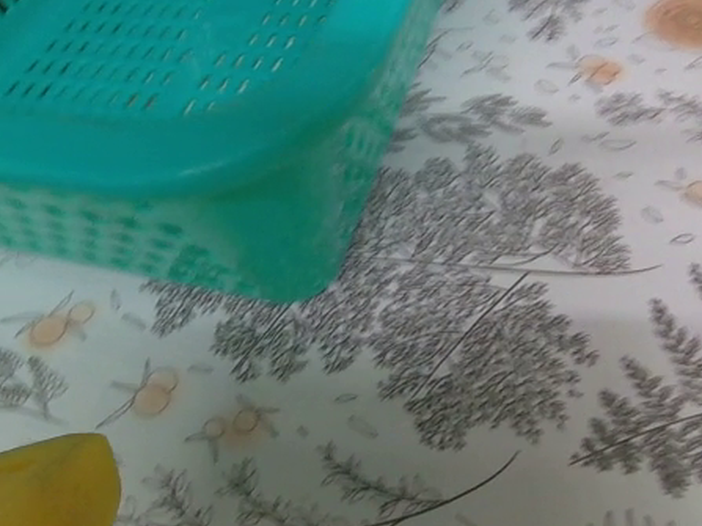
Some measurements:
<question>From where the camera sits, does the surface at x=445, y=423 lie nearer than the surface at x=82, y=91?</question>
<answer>Yep</answer>
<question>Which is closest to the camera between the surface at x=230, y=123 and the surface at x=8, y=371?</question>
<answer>surface at x=230, y=123</answer>
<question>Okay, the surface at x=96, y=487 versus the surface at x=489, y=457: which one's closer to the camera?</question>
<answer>surface at x=96, y=487</answer>
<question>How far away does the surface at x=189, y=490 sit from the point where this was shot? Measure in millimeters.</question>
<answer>169</answer>
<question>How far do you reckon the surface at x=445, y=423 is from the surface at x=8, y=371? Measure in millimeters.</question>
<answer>136</answer>
